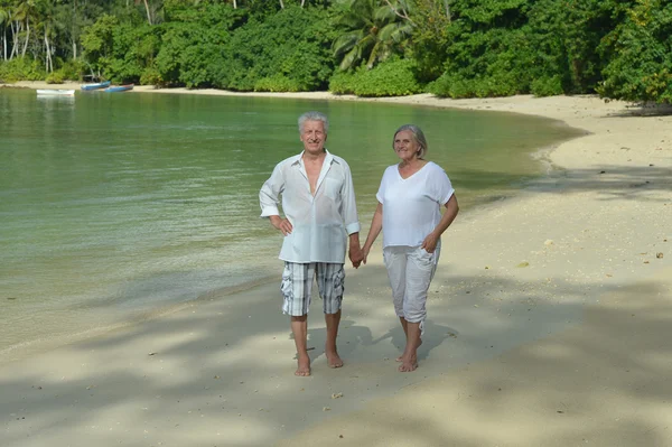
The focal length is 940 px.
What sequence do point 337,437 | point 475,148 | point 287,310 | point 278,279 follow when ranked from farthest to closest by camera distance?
point 475,148 → point 278,279 → point 287,310 → point 337,437

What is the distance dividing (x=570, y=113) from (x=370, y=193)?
21873 millimetres

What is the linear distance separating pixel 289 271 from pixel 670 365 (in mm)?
2398

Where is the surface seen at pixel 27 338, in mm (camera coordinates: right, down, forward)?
(-2492, 932, 7605)

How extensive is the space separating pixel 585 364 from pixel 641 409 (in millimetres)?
775

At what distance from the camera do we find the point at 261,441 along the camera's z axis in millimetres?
4859

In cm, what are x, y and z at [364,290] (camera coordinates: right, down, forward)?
(25, 60, 834)

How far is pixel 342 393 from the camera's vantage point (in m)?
5.54

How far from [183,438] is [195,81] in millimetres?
72058

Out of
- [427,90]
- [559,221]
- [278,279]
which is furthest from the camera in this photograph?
[427,90]

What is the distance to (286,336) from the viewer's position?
6855mm

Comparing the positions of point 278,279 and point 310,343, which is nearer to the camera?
point 310,343

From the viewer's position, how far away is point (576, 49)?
3844 cm

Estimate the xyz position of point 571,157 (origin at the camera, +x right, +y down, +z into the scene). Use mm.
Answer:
(5198, -1457, 20766)

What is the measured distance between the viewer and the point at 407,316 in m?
5.77

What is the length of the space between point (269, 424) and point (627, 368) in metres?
2.24

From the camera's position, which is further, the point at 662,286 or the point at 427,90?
the point at 427,90

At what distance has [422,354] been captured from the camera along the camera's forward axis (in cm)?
623

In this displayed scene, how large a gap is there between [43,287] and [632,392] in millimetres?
6369

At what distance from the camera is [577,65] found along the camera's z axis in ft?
135

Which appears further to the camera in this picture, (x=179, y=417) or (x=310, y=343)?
(x=310, y=343)

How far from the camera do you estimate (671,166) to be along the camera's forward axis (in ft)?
58.3

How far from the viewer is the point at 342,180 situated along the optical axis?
18.5 feet
